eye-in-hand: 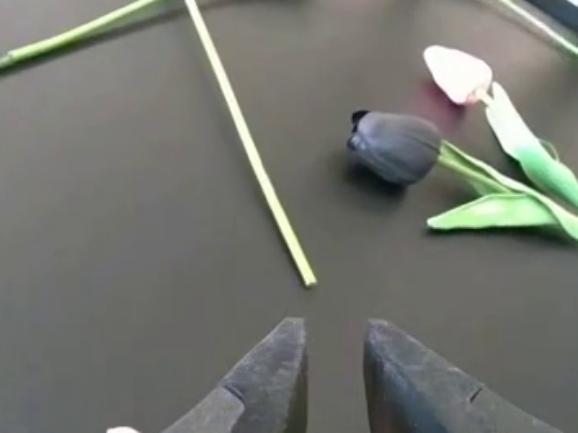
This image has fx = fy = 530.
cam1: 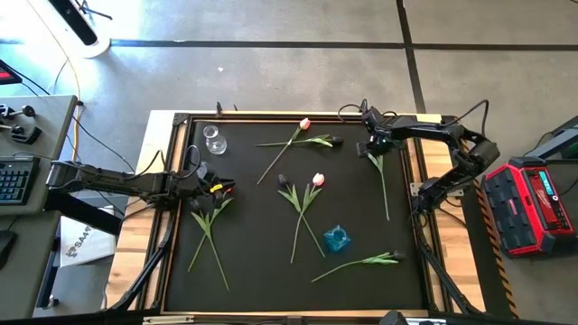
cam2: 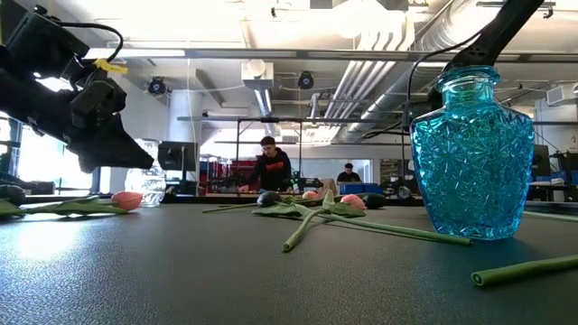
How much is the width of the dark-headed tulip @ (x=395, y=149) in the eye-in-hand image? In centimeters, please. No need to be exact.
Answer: 4 cm
